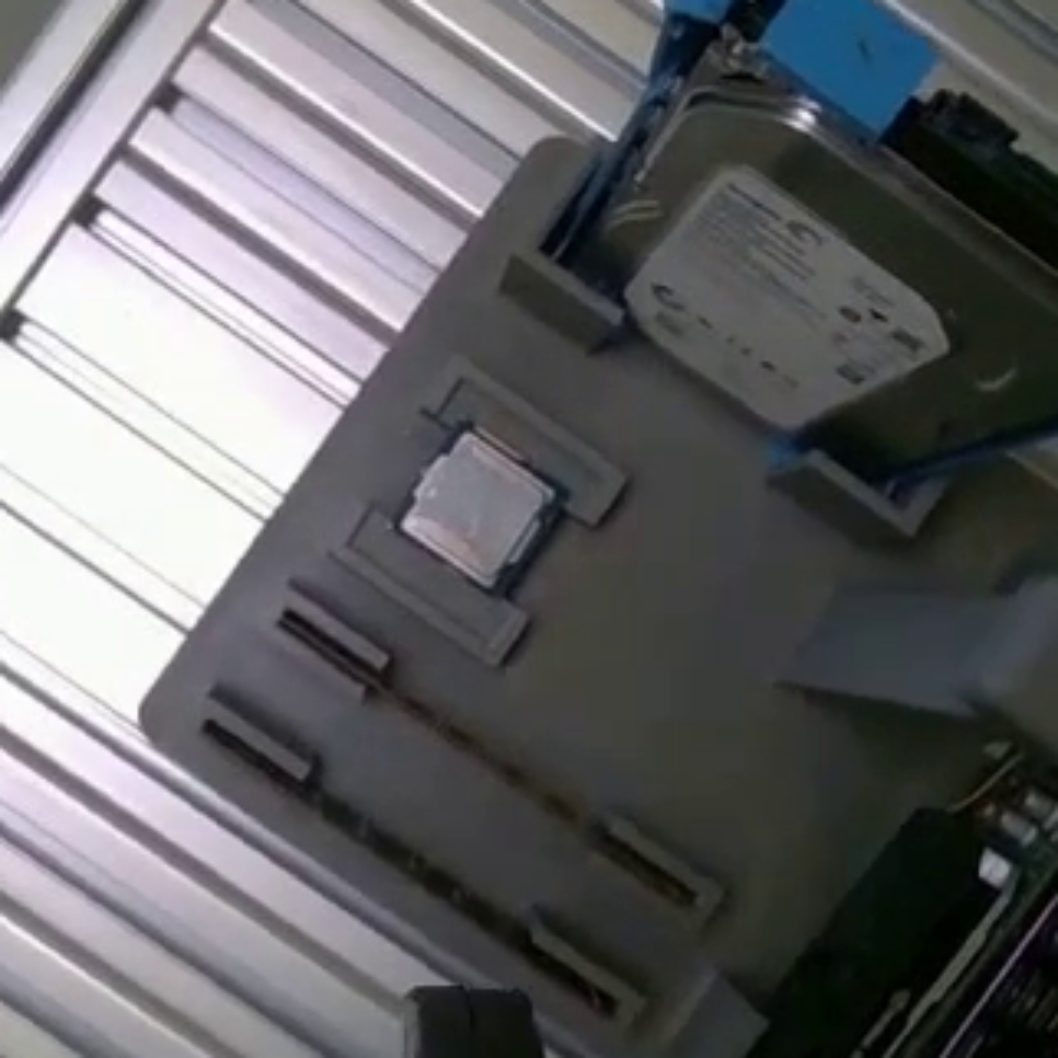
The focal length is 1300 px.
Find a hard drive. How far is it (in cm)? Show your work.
Position in the image: (803, 303)
Edge pixels: (634, 169), (1053, 423)
Span in pixels = sqrt((1053 - 634)**2 + (423 - 169)**2) = 490 px
Real span ~ 9.9 cm
Depth = focal length * real span / span in pixels = 1300 * 9.9 / 490 = 26.3 cm
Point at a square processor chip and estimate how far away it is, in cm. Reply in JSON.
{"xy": [474, 514], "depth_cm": 35.2}
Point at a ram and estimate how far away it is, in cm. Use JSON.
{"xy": [915, 977], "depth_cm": 29.6}
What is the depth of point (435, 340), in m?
0.362
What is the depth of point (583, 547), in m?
0.363
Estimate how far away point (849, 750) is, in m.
0.366
